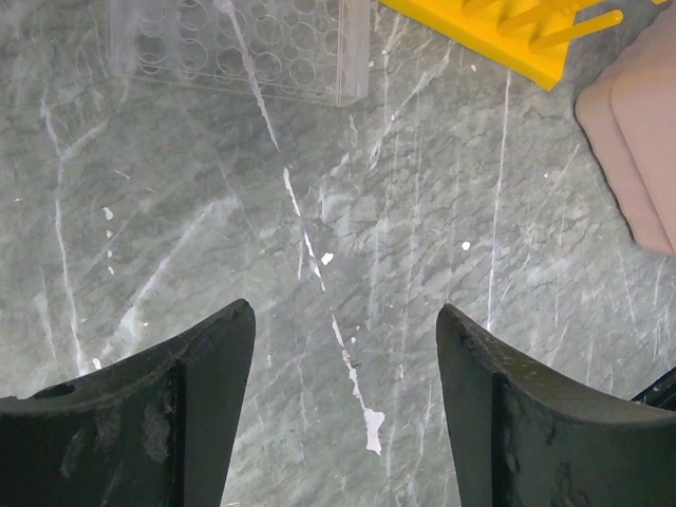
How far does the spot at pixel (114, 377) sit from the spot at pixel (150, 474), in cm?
1.9 cm

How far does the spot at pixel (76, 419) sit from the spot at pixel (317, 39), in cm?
27.1 cm

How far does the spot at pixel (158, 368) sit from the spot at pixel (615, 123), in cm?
36.7 cm

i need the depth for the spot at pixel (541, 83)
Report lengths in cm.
34.9 cm

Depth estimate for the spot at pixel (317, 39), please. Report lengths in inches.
11.1 in

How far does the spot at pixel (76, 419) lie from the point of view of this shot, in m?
0.059 m

